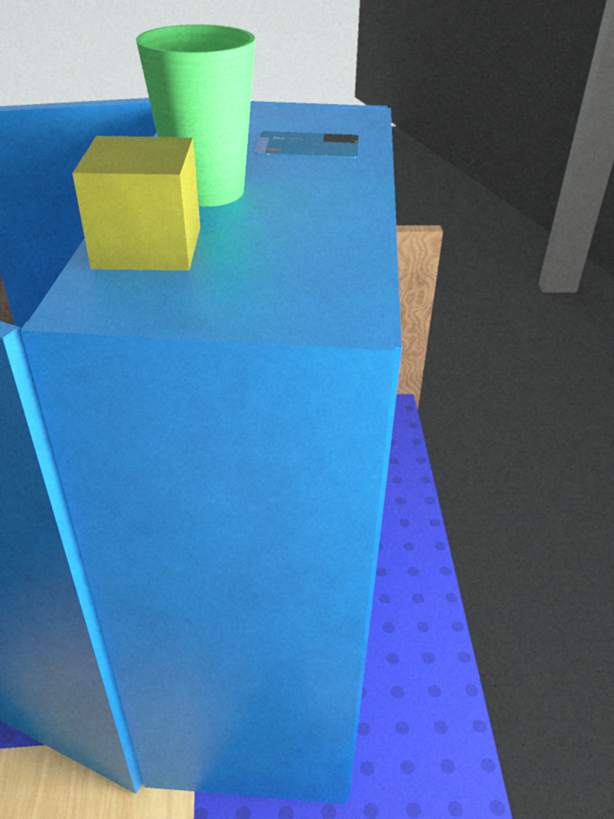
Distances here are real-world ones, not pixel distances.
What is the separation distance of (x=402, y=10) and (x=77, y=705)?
4.327m

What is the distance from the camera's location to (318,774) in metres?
0.709

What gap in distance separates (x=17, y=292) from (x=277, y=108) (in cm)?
34.5

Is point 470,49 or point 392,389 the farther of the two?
point 470,49

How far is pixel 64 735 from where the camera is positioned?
29.08 inches

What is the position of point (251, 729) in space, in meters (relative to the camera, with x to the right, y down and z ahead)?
(-0.050, 0.288, 0.664)

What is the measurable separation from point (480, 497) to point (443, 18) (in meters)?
2.834

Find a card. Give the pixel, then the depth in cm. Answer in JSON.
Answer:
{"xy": [308, 144], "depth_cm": 63.5}

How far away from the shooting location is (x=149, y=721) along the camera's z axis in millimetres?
668

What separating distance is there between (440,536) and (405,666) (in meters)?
0.212

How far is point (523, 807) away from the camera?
4.693 feet

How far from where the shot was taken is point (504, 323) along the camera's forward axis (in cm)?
277.9

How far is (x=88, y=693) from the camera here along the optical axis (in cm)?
64.5

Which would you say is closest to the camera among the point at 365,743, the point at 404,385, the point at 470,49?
the point at 365,743

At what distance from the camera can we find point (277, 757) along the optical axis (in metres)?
0.694

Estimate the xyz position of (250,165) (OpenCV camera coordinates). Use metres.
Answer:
(-0.046, -0.198, 0.598)

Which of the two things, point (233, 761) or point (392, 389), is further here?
point (233, 761)

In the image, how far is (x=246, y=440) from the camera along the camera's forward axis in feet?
1.458
